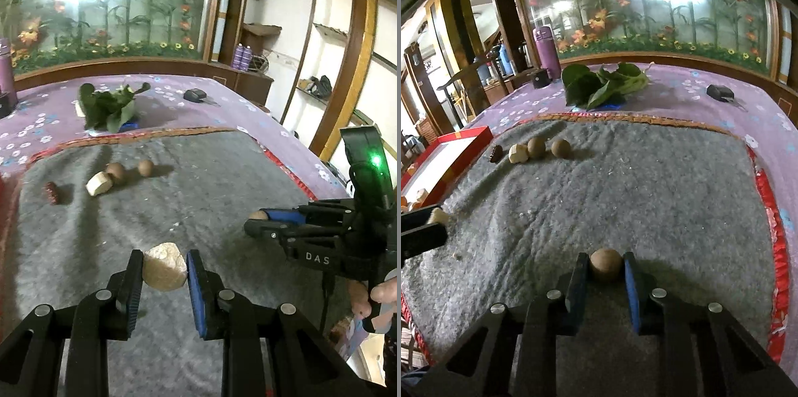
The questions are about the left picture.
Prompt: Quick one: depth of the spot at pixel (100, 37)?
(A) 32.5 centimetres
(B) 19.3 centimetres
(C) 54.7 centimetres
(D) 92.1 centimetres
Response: D

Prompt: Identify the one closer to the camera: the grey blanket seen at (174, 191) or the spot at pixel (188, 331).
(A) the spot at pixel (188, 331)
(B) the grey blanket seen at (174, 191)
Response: A

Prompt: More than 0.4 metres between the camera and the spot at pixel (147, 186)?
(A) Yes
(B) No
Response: B

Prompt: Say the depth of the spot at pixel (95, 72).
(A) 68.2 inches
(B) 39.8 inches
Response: B

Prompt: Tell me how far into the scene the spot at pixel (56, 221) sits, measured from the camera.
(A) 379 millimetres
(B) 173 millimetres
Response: B

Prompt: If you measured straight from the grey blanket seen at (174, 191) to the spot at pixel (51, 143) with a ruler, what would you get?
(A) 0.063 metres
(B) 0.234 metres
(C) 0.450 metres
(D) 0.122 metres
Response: B

